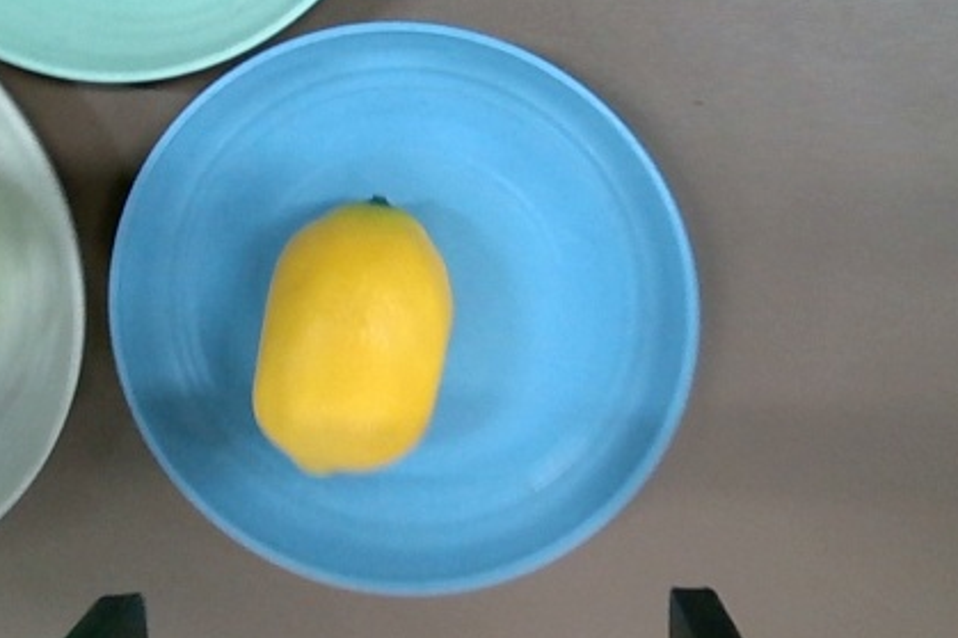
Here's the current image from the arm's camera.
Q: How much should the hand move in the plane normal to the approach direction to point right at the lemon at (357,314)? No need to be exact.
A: left 2 cm, up 4 cm
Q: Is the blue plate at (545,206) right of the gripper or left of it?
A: right
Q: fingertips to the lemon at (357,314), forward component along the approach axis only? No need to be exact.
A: 10 cm
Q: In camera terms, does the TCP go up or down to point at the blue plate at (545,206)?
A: up
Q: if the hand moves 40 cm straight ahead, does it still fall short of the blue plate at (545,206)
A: nope
